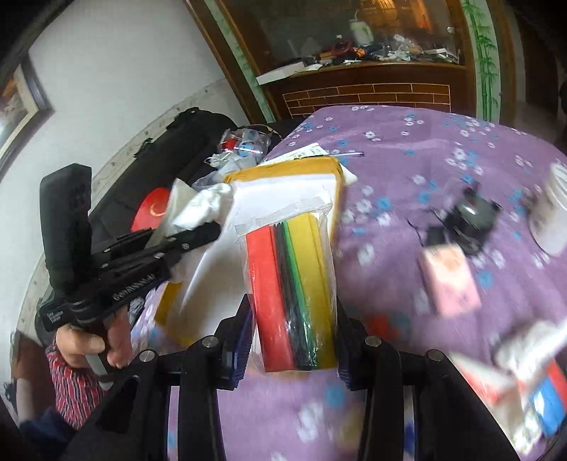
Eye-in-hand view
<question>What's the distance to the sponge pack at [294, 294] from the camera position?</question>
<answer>10.2 cm</answer>
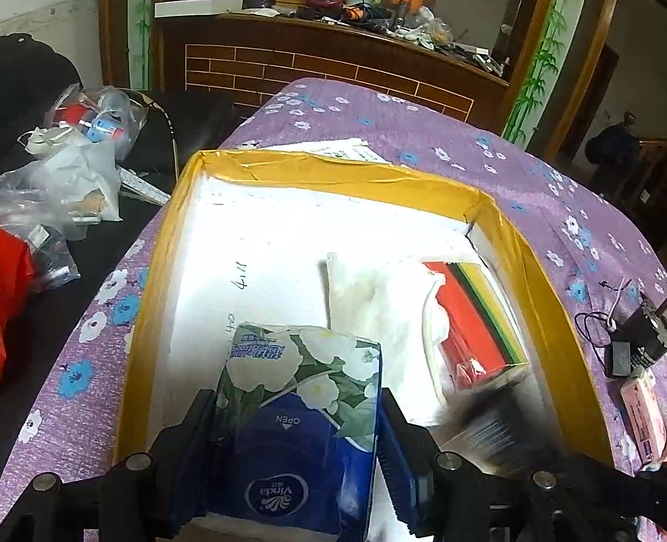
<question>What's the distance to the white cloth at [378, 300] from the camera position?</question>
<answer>16.1 cm</answer>
